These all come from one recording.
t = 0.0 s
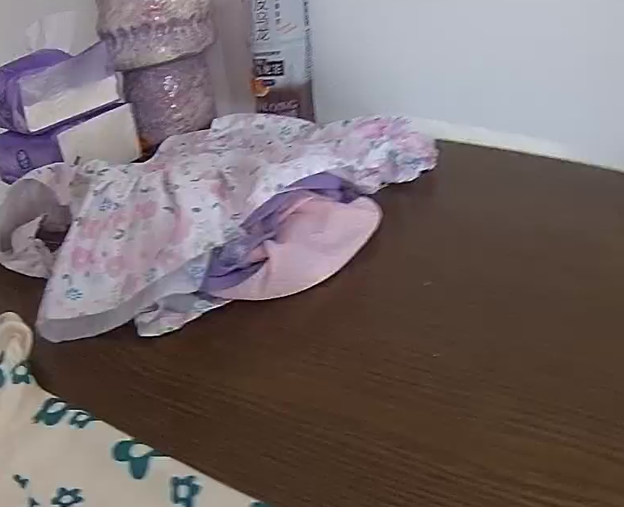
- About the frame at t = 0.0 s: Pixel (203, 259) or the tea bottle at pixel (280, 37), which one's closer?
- Pixel (203, 259) is nearer the lens.
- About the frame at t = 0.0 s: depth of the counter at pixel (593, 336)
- 29.6 cm.
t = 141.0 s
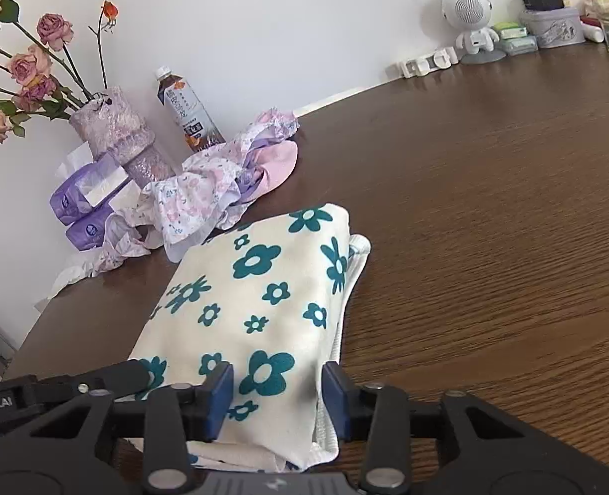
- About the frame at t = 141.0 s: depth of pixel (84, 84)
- It's roughly 60.0 cm from the lens.
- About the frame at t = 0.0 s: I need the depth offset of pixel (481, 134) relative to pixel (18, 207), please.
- 12.0 cm, approximately.
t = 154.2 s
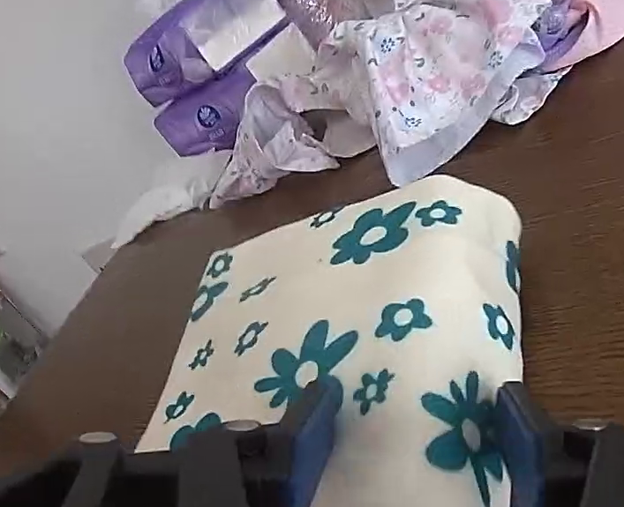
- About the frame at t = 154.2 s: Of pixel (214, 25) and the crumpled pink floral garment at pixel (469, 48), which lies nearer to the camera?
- Pretty sure it's the crumpled pink floral garment at pixel (469, 48).
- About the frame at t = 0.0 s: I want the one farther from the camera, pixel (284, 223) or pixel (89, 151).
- Pixel (89, 151) is further away.
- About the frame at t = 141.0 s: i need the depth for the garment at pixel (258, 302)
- Approximately 17.6 cm.
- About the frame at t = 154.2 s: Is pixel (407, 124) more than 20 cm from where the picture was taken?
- Yes
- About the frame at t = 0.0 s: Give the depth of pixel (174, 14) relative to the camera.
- Maybe 59.6 cm.
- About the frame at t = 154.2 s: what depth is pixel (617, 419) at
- Approximately 17.1 cm.
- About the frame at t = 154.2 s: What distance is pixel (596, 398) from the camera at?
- Estimated at 18.2 cm.
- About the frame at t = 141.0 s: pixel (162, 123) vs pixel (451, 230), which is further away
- Pixel (162, 123) lies farther out.
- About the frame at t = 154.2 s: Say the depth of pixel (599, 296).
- Approximately 21.1 cm.
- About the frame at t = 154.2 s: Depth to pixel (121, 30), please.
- I'd estimate 91.3 cm.
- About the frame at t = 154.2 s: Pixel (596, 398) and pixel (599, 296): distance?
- I'd say 4.4 cm.
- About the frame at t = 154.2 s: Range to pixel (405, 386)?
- The depth is 15.1 cm.
